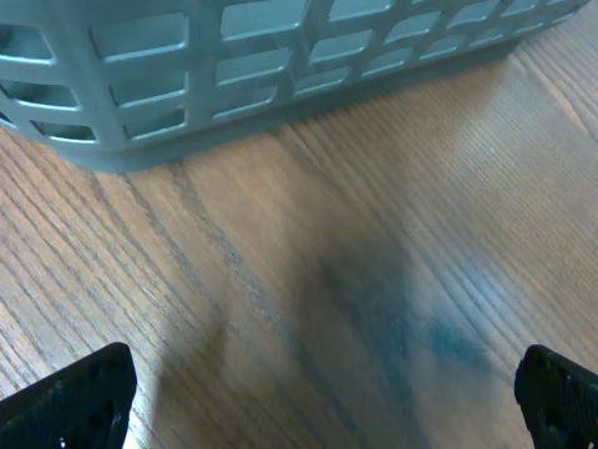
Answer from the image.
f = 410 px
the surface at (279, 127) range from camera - 8.7 inches.
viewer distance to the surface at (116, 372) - 3.8 inches.
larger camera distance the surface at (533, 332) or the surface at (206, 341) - The surface at (533, 332).
